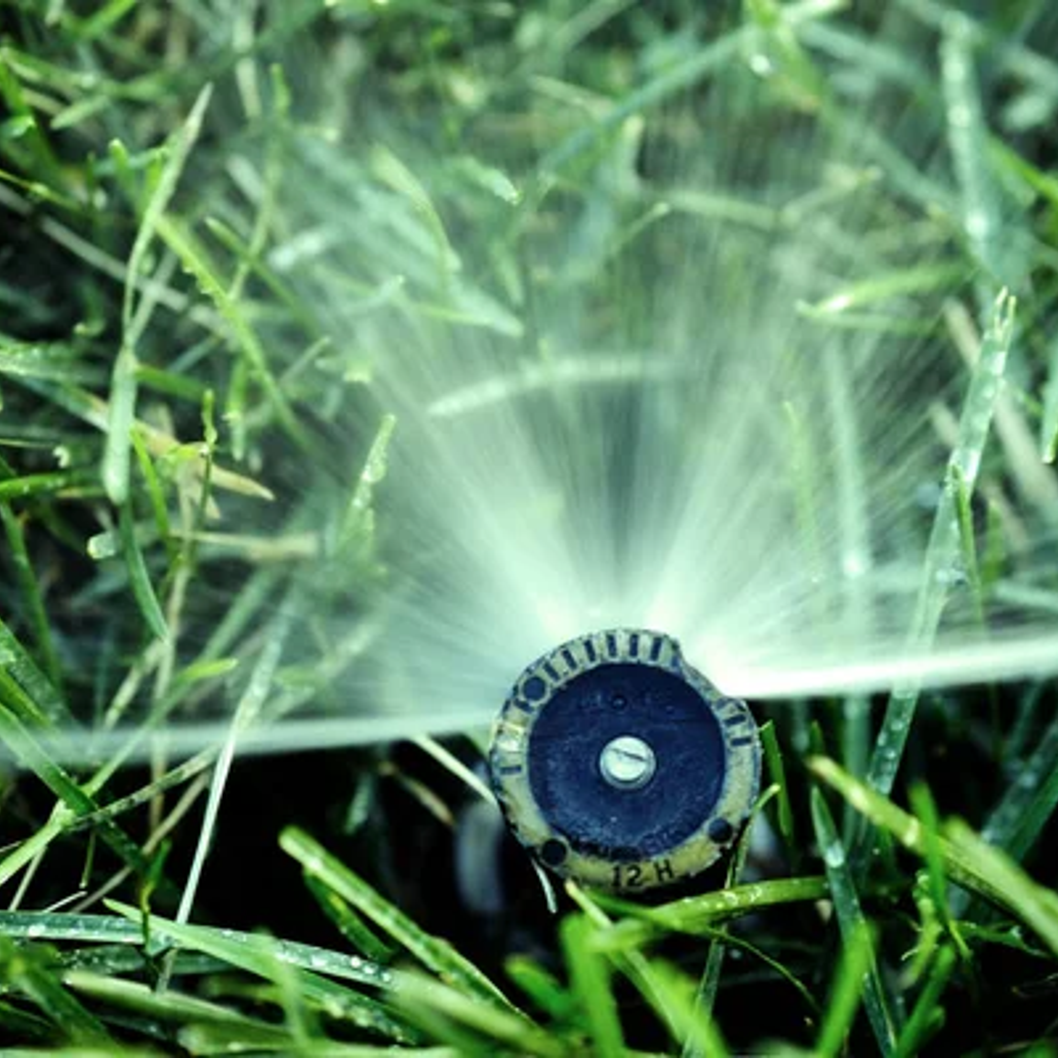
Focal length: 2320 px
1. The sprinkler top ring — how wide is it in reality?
about 1.1in
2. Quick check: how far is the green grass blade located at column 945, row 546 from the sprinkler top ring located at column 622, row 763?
about 1.9in
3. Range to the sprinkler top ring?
about 9.6in
